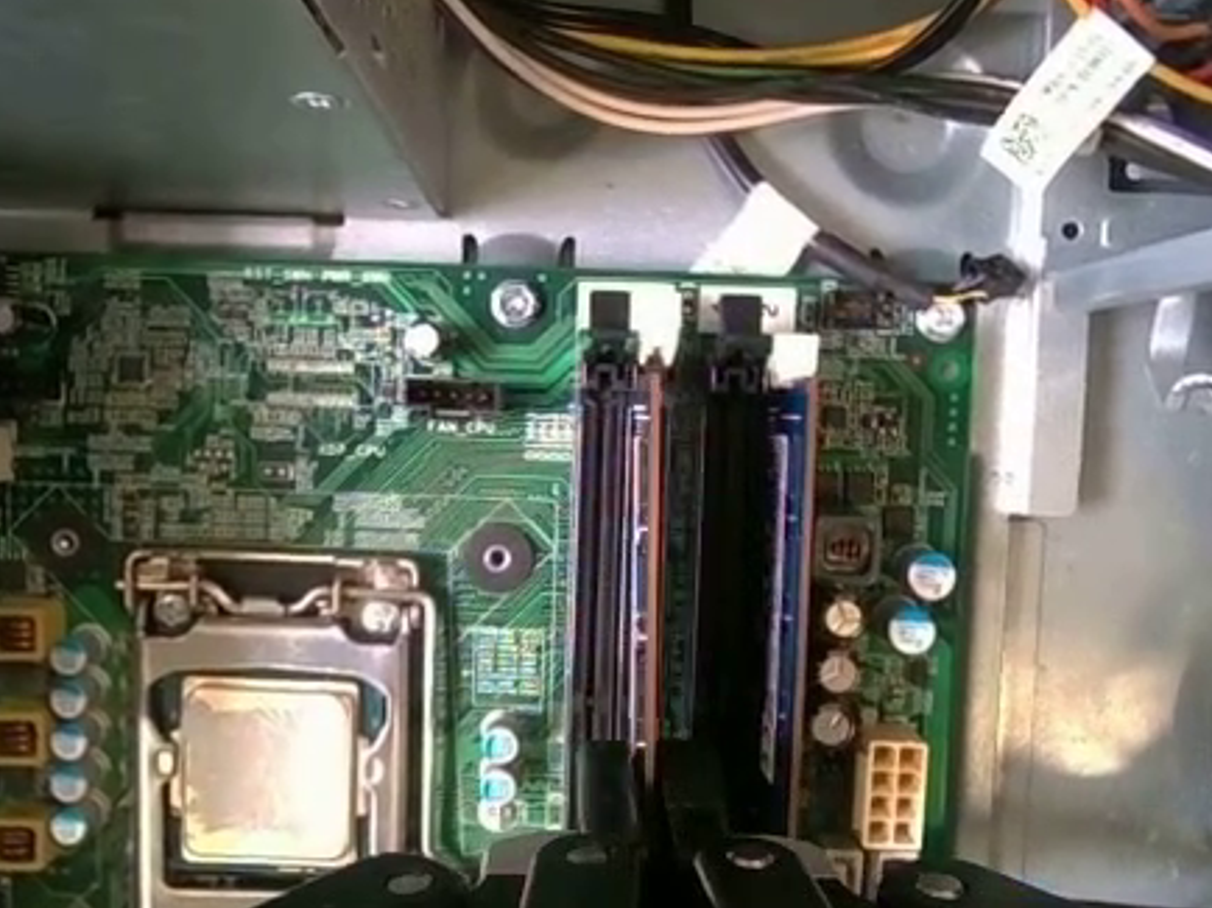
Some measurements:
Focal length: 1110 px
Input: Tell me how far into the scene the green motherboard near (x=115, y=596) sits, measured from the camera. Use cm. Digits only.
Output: 19
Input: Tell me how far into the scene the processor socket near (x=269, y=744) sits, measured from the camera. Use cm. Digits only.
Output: 19
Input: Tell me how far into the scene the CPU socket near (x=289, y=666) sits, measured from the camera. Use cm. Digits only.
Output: 19
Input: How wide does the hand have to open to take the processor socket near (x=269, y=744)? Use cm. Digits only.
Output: 3
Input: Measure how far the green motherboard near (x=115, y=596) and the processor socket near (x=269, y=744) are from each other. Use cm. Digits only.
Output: 4
